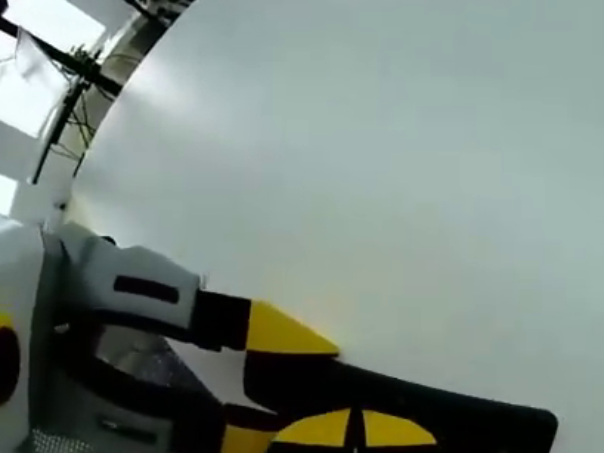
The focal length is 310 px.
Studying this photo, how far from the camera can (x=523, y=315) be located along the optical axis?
10.5 centimetres

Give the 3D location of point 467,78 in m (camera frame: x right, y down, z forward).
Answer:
(0.096, -0.095, 0.157)

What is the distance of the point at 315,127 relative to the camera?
0.20 meters

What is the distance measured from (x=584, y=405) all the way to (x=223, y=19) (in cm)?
57.6

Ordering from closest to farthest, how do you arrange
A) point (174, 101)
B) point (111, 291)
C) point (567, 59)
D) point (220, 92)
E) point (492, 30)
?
point (111, 291)
point (567, 59)
point (492, 30)
point (220, 92)
point (174, 101)

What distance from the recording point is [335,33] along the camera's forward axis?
0.24 m

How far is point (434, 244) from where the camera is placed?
0.14 m

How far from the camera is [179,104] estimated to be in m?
0.34

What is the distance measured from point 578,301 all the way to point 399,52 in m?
0.19

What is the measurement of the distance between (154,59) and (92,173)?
259 millimetres

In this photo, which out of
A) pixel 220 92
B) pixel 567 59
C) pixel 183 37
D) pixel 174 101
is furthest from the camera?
pixel 183 37

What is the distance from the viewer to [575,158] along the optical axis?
0.361 ft

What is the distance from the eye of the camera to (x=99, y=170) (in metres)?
0.46

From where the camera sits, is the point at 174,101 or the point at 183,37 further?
the point at 183,37

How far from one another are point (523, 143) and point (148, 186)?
13.14 inches

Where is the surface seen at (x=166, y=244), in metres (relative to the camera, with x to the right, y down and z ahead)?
(-0.119, 0.013, 0.253)

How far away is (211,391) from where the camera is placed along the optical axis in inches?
7.02

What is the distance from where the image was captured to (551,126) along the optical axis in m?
0.12

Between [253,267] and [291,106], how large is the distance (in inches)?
4.82

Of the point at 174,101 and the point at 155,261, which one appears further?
the point at 174,101

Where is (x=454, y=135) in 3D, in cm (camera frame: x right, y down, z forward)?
(8.0, -5.2, 15.0)

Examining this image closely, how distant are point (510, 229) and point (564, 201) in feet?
0.11
